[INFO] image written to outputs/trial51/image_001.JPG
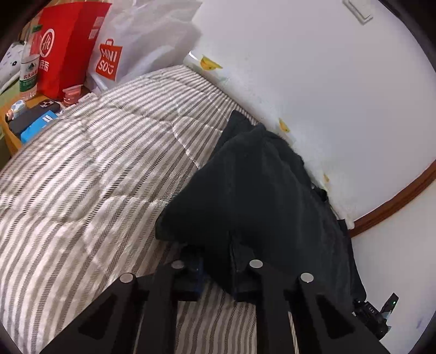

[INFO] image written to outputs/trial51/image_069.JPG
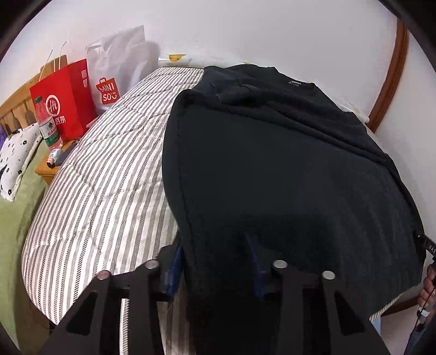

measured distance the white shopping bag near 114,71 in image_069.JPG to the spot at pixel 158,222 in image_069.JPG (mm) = 494
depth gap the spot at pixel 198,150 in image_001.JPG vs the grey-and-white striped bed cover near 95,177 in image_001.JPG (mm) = 91
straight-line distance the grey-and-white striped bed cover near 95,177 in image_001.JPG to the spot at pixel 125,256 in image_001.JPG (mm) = 63
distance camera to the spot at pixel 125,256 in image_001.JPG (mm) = 94
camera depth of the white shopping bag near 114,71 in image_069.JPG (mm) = 335
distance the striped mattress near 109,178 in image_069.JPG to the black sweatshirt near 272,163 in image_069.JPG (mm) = 173
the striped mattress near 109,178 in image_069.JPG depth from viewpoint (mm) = 145
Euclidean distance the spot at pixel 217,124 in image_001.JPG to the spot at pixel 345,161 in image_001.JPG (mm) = 479
